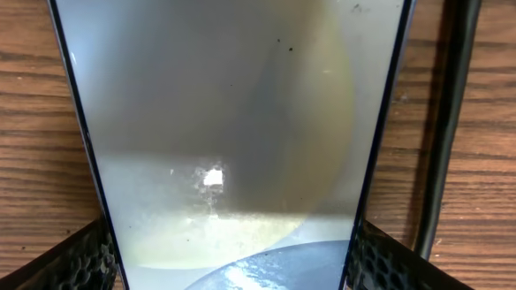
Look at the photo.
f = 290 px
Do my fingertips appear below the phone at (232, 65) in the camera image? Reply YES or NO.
YES
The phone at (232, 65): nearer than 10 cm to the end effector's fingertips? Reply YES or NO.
YES
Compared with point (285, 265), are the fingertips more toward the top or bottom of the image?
top
